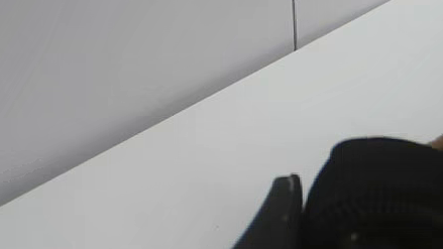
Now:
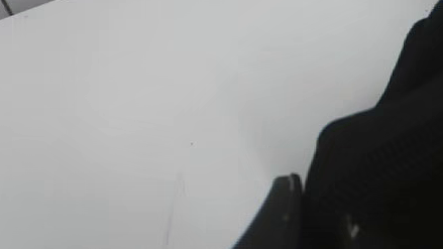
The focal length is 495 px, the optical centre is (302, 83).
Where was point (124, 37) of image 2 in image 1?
[66, 247]
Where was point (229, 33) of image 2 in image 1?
[176, 222]
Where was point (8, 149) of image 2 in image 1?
out of view
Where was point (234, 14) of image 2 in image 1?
[180, 200]
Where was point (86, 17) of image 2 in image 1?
[25, 232]
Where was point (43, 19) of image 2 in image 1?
out of view
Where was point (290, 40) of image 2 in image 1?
[238, 218]
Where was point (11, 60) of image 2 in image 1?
out of view
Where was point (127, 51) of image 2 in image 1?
out of view
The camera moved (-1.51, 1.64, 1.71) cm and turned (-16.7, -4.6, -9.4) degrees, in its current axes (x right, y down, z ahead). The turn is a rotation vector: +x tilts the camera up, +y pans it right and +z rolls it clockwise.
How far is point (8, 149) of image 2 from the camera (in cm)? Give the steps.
Match in image 1: out of view, so can't triangulate
Depth by eye: about 31.3 cm
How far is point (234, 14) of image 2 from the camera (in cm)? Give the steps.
Match in image 1: (180, 200)
Lens distortion: small
Corrected for the turn = (180, 200) rotated by (16.7, 4.6, 9.4) degrees = (218, 36)
Shift in y = 36 - 14 = 22 px
Pixels from centre = 36 - 83 = -47 px
Depth = (focal length * move down - pixels from centre * move ahead) / shift = (495 * 1.64 - (-47) * 1.71) / 22 = (811.8 - (-80.37)) / 22 = 892.17 / 22 = 40.6 cm
